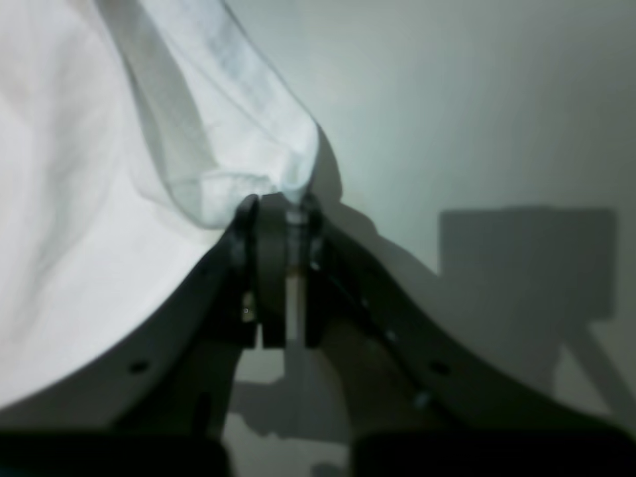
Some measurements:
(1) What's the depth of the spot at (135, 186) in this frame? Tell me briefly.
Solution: Maybe 128 mm.
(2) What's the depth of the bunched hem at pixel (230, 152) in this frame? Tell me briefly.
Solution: Maybe 118 mm.
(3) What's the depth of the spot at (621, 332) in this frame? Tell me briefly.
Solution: Maybe 108 mm.
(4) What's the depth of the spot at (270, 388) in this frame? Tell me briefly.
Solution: Maybe 134 mm.
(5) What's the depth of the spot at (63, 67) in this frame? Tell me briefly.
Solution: Maybe 129 mm.
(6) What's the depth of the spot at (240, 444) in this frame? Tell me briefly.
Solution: Maybe 137 mm.
